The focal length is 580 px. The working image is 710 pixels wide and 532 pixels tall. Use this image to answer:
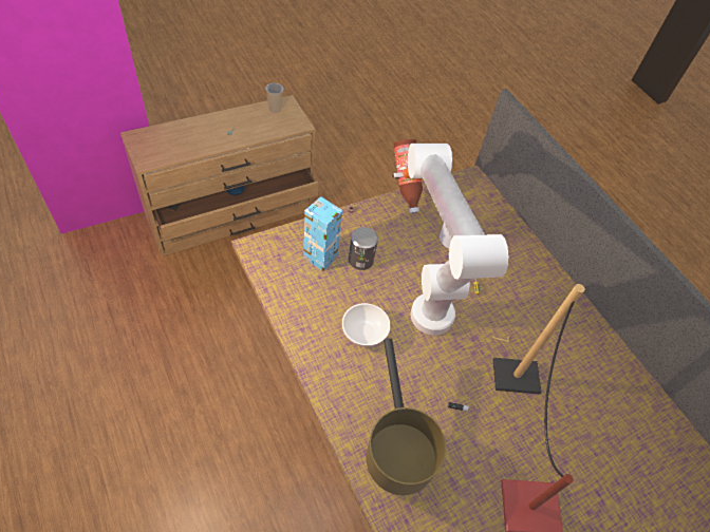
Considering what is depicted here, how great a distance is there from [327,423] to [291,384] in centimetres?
102.7

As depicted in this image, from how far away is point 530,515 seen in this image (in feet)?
4.142

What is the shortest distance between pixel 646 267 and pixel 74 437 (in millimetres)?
2014

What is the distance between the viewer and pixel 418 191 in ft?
5.658

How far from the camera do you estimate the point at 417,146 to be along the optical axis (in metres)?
1.485

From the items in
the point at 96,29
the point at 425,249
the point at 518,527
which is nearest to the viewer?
the point at 518,527

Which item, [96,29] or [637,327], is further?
[96,29]

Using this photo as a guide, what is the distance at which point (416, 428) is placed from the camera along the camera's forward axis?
53.81 inches

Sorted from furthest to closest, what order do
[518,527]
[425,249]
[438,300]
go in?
[425,249], [438,300], [518,527]

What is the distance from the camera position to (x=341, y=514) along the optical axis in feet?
6.855

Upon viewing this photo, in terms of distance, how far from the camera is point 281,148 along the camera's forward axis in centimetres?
248.0

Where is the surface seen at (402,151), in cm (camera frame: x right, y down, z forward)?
(14.2, -34.3, 172.0)

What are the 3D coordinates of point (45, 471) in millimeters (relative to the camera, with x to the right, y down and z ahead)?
(-1080, 721, 2104)

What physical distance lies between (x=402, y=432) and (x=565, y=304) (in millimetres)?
489

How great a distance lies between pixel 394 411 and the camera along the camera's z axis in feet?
4.271

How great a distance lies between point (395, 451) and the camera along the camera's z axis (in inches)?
52.59

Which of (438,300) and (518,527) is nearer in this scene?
(518,527)

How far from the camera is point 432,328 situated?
1505 mm

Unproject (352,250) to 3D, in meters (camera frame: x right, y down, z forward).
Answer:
(-0.006, -0.042, 1.585)

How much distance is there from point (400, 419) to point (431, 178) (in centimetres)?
58.2

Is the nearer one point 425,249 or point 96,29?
point 425,249

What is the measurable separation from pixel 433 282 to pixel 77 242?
6.389ft

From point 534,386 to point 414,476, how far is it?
392mm
